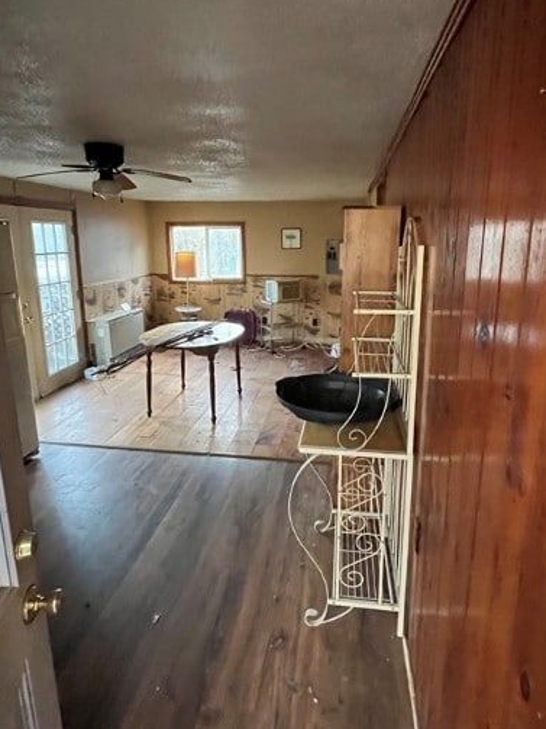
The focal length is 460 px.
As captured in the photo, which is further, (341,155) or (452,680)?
(341,155)

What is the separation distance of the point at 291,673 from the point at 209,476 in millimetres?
1594

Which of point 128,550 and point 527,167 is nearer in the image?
point 527,167

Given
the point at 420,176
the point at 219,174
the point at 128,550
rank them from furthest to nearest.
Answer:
the point at 219,174
the point at 128,550
the point at 420,176

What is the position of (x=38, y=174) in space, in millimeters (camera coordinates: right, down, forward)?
(-1862, -1524, 3623)

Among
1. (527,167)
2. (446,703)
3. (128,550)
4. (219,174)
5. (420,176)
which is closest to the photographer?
(527,167)

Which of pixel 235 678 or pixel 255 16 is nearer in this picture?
pixel 255 16

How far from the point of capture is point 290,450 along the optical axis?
3.61 meters

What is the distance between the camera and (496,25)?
0.81m

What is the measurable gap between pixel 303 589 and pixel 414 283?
1.52 meters

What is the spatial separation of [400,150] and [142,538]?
2498mm

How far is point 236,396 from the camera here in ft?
15.9

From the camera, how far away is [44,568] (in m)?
2.37

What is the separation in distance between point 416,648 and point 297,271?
589cm

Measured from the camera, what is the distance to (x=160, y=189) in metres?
5.14

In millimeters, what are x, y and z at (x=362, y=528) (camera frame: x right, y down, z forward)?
(495, 881, 2538)

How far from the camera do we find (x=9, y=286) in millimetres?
3250

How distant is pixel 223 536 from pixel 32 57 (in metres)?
2.29

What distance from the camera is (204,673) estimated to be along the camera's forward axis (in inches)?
71.1

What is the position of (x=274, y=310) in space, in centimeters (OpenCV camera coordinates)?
(3, -85, 697)

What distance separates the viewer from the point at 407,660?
179 cm

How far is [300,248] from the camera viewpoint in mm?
6901

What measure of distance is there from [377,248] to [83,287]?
4414 millimetres
